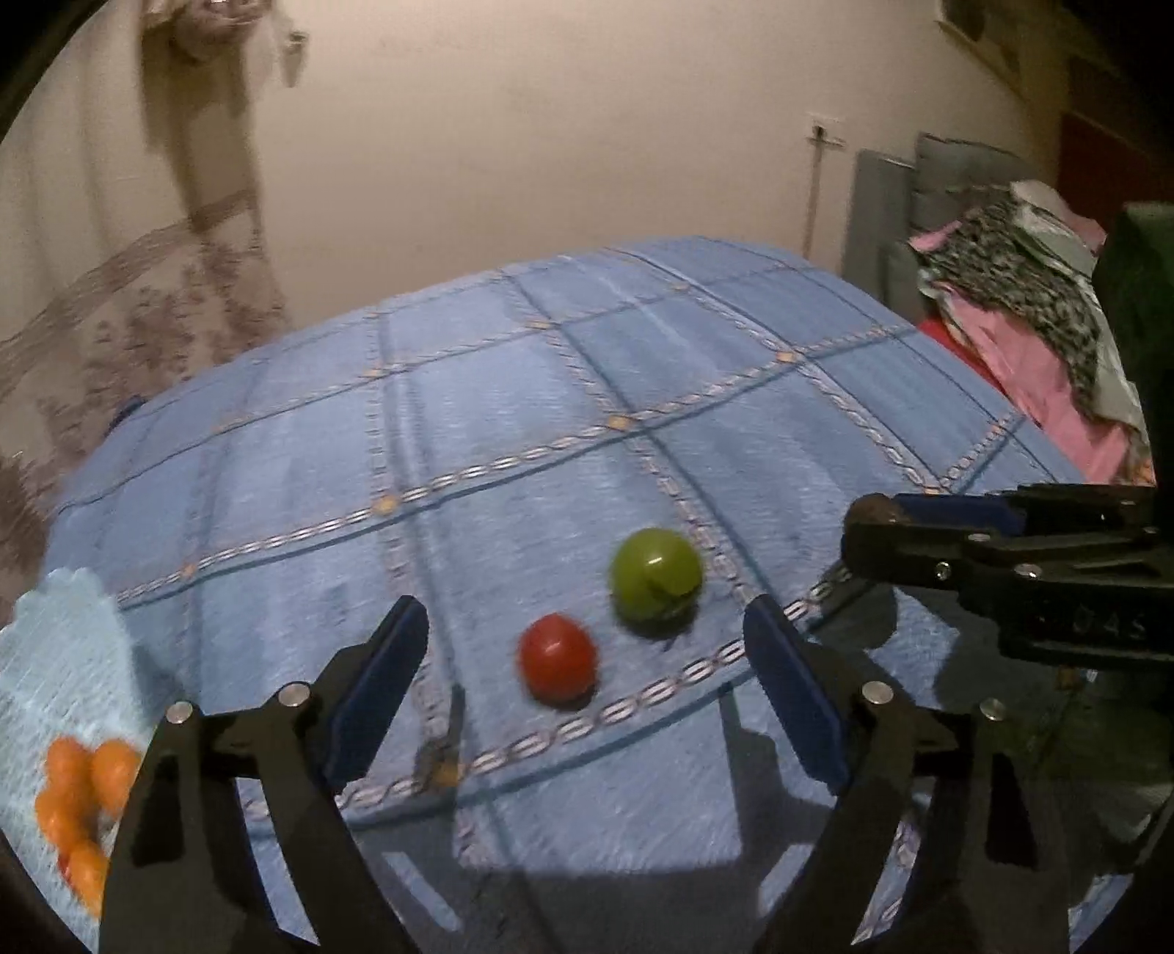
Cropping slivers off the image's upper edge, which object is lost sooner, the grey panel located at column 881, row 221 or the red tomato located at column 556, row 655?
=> The grey panel
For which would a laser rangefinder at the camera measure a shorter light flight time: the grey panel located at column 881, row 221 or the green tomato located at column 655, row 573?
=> The green tomato
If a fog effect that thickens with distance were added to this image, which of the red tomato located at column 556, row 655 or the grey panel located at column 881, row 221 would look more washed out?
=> The grey panel
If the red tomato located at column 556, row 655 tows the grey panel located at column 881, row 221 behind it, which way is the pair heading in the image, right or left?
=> Left
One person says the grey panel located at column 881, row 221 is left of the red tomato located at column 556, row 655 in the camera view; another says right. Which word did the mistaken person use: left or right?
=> Left
